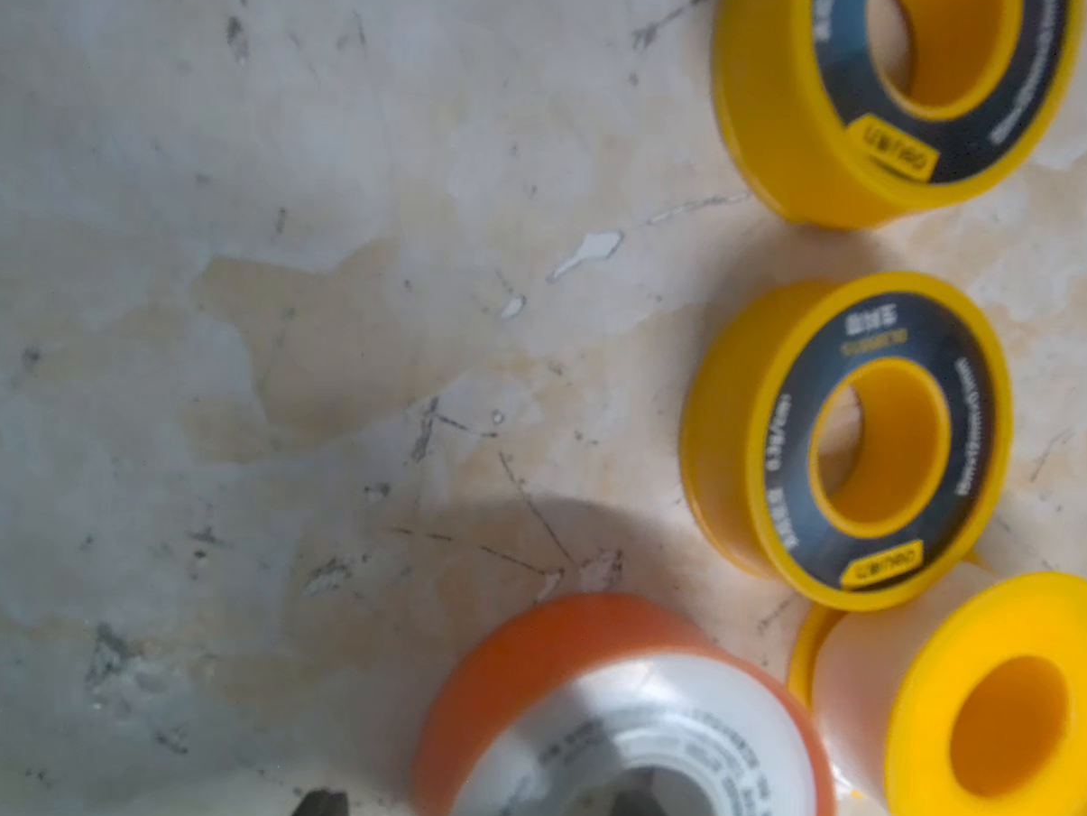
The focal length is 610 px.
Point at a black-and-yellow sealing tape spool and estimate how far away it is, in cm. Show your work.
Position in the image: (891, 336)
Edge pixels: (681, 461), (1011, 428)
Apparent span = √((1011 - 681)² + (461 - 428)²) = 332 px
True span ≈ 6.0 cm
Distance = focal length · true span / apparent span = 610 · 6.0 / 332 = 11.0 cm
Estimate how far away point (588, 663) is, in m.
0.09
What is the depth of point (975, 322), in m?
0.10
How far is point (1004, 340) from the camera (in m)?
0.13
